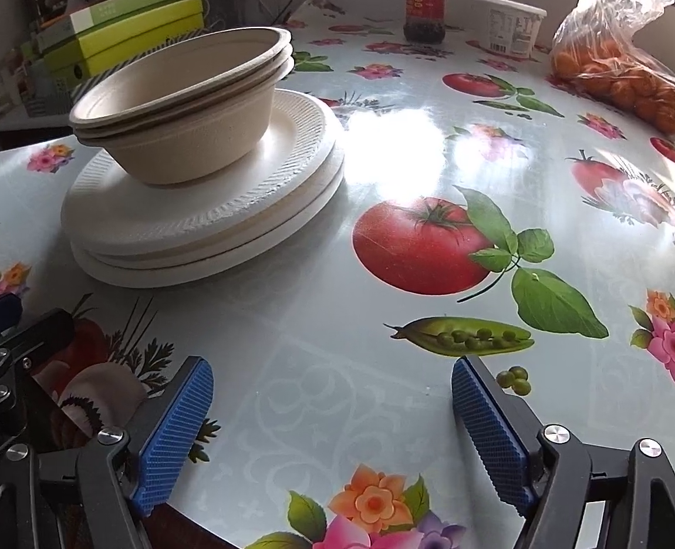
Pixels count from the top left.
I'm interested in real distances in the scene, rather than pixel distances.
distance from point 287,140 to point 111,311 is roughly 13.4 cm
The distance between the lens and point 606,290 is 14.3 cm.
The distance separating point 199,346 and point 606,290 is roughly 18.9 cm.
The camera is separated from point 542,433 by 7.0 cm.
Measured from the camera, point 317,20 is 58.4 cm away.
